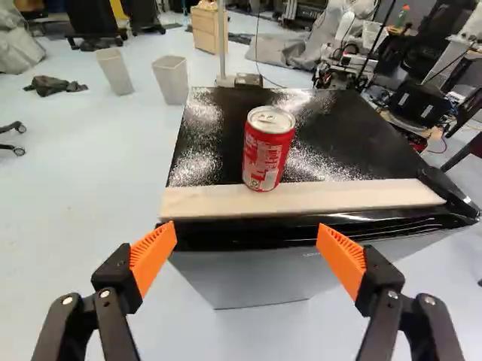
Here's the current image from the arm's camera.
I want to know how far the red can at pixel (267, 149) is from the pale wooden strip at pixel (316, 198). It comes to 0.116m.
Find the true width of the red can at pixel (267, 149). The red can at pixel (267, 149): about 0.056m.
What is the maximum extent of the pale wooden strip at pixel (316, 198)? I make the pale wooden strip at pixel (316, 198) about 0.429m.
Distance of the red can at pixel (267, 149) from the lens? That's 0.208m.
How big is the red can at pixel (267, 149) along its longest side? My estimate is 0.113m.
